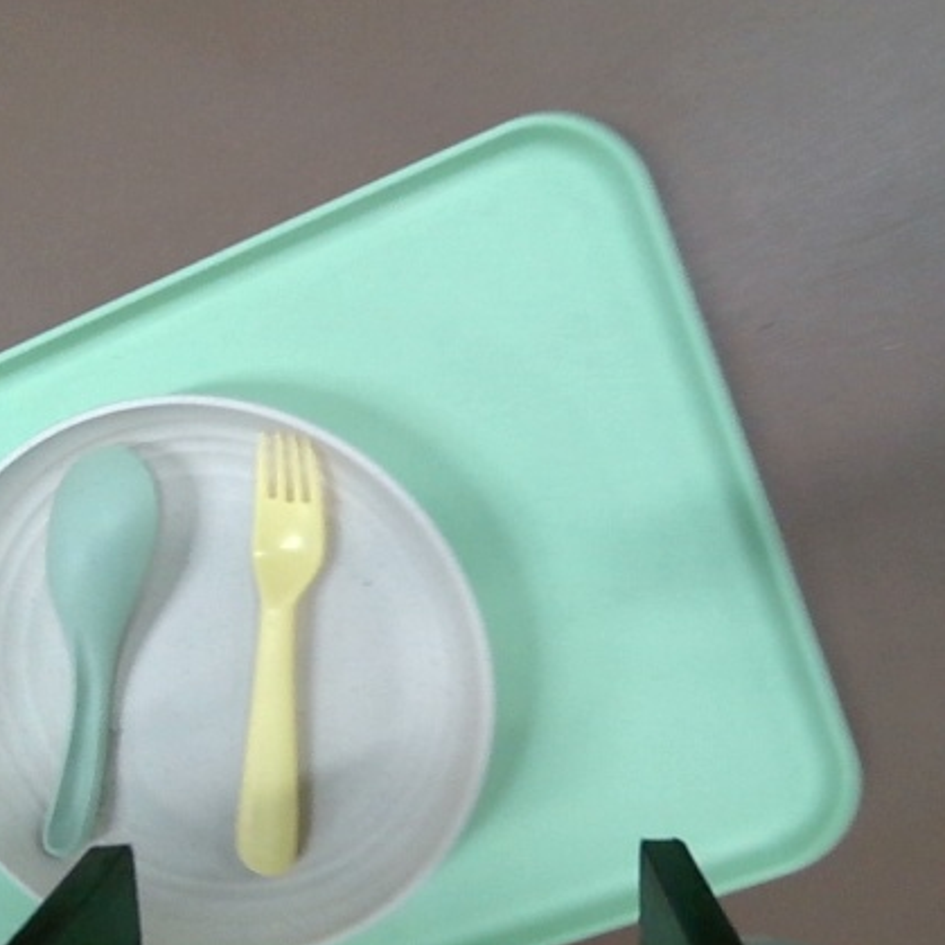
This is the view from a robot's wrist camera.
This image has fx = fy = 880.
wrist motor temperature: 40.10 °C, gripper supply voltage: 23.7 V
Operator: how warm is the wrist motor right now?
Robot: the wrist motor is at 40.10 °C.
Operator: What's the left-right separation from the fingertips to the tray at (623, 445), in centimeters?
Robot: 7.0 centimetres to the right.
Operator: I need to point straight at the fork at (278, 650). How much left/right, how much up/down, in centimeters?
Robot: 4.6 centimetres to the left; 0.5 centimetres up.
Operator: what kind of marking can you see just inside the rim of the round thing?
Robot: faint concentric rings
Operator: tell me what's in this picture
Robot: a green spoon and a yellow fork lie on a pale grey plate, which sits on a mint green tray on a brown surface.
